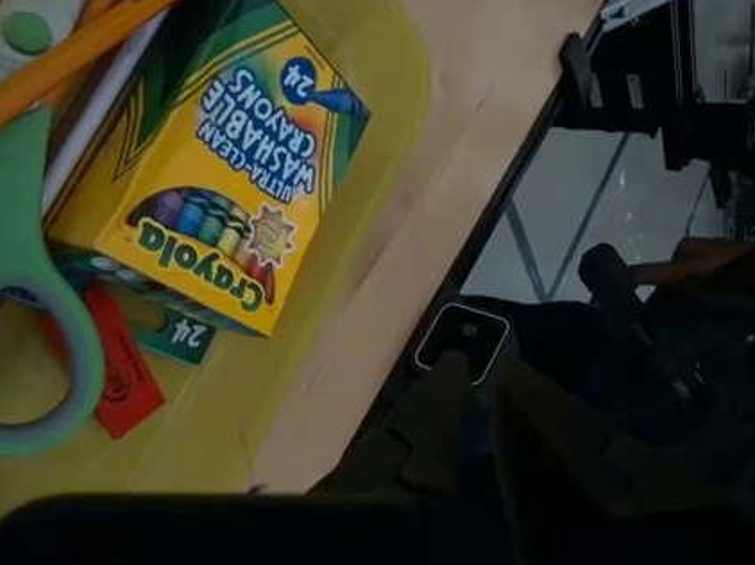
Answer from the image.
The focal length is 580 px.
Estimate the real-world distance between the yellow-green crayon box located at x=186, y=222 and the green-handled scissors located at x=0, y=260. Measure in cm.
4.7cm

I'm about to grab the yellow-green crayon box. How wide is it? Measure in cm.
7.2cm

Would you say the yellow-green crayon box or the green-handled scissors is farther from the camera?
the yellow-green crayon box

